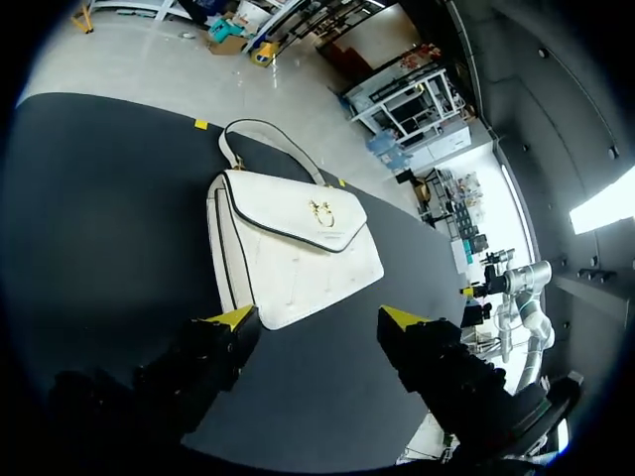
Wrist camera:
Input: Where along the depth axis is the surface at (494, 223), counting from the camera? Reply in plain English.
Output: It's about 4.31 m away.
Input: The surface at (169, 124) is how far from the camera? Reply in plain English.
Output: I'd estimate 0.17 m.
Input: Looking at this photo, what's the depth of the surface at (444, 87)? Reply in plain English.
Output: Around 2.60 m.
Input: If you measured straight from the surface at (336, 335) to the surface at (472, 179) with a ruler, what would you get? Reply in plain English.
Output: Looks like 6.75 m.
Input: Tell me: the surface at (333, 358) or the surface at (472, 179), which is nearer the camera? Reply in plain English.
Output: The surface at (333, 358) is closer.
